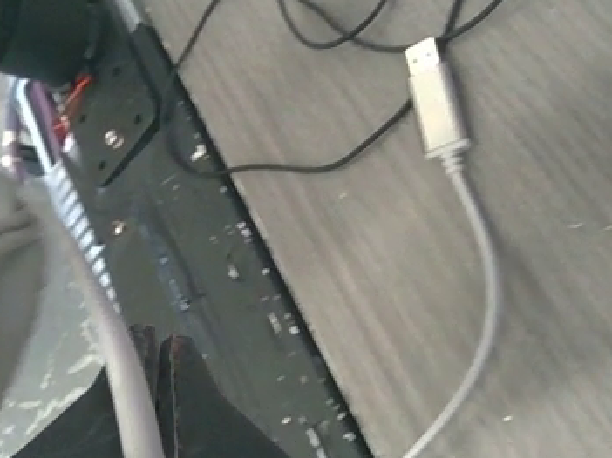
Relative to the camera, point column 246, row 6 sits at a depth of 39.3 cm.
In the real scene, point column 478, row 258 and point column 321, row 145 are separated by 9.3 cm, point to point.
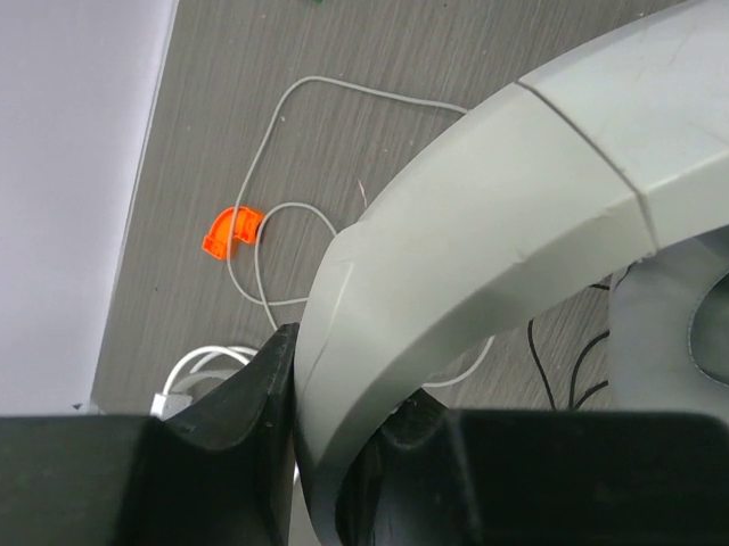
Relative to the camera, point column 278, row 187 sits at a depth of 49.8 cm.
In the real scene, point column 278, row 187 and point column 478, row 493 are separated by 48.7 cm, point to point.
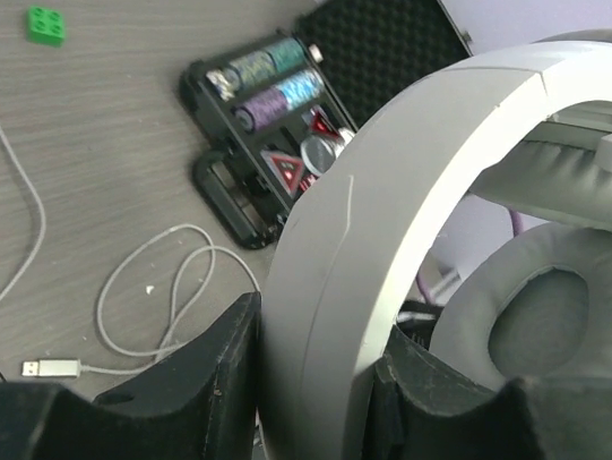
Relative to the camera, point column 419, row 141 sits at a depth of 9.7 cm.
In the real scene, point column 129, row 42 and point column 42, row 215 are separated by 25.8 cm, point to point.
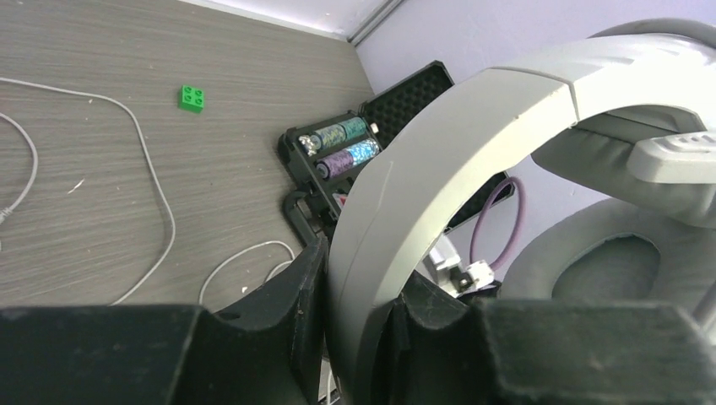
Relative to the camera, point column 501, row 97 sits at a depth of 8.9 cm.
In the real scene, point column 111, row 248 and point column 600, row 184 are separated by 48.7 cm, point to point.
